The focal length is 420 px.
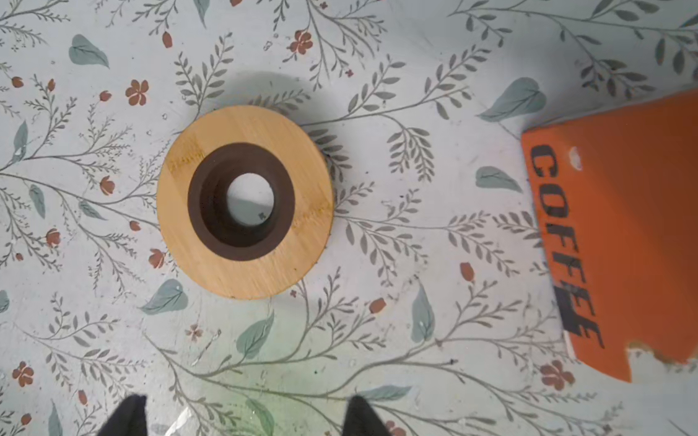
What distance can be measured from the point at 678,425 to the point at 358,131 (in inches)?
8.02

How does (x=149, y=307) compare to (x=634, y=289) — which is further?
(x=149, y=307)

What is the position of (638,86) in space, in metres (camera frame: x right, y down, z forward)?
(0.137, -0.062, 0.243)

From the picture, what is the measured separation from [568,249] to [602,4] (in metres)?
0.118

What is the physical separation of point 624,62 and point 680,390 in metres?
0.152

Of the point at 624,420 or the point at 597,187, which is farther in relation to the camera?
the point at 624,420

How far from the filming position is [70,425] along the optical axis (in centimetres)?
25.7

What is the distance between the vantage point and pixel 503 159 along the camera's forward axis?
24.5 cm

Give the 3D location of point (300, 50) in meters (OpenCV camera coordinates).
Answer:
(-0.029, -0.092, 0.238)

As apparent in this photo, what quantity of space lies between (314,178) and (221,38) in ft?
0.338

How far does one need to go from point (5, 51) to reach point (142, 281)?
180mm

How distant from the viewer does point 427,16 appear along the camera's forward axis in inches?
9.37

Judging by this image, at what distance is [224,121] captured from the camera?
214mm

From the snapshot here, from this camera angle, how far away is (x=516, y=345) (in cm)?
25.3

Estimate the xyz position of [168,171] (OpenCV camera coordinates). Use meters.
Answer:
(-0.101, -0.024, 0.217)

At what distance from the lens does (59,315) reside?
25.0 cm

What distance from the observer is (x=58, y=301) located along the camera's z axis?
250 mm

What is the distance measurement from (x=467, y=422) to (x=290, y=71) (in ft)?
0.677

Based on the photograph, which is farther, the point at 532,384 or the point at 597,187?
the point at 532,384

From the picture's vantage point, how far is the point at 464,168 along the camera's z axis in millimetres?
245

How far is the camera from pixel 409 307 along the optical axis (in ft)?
0.824
